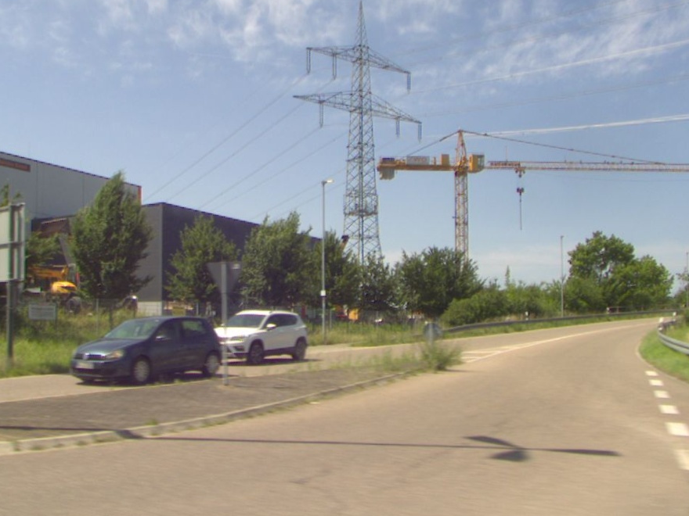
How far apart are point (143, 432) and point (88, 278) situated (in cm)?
2947

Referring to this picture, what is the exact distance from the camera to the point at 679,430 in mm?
12304

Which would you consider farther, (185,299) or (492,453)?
(185,299)

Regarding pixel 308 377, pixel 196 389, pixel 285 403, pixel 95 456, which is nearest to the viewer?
pixel 95 456

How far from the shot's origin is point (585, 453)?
977 cm

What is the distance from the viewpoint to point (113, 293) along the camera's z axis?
37.2 m

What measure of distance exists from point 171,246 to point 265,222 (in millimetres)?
7483

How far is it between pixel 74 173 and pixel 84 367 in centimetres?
5217

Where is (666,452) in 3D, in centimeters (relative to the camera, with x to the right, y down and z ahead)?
(403, 239, 1020)

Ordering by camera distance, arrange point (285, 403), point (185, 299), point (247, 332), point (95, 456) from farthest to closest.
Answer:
1. point (185, 299)
2. point (247, 332)
3. point (285, 403)
4. point (95, 456)

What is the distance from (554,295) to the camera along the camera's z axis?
82.2m

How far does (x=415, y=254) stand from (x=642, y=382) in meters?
50.8

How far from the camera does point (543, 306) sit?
7527cm

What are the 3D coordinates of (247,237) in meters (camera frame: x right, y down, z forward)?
(-6.70, -1.36, 51.88)

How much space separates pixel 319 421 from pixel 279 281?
1539 inches

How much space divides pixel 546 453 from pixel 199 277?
3643 centimetres

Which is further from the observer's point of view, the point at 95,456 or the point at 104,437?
the point at 104,437

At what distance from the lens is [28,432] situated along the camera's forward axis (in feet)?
29.6

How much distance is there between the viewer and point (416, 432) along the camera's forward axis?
10.9 m

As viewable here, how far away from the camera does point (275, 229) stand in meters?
51.7

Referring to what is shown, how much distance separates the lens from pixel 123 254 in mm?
37308

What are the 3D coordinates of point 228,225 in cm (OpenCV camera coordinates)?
(-927, -248, 6043)

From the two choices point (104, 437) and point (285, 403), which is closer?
point (104, 437)
